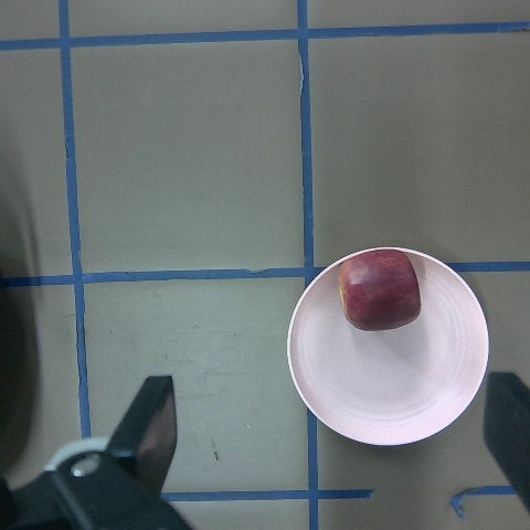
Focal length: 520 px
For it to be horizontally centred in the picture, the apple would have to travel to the left.
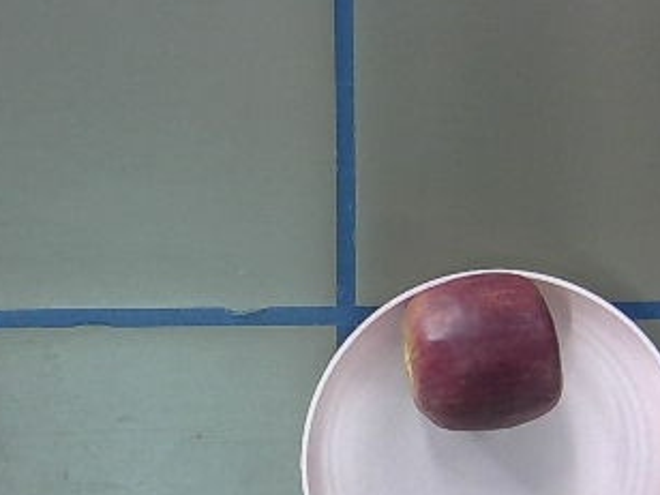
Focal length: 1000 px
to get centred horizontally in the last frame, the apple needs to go left.
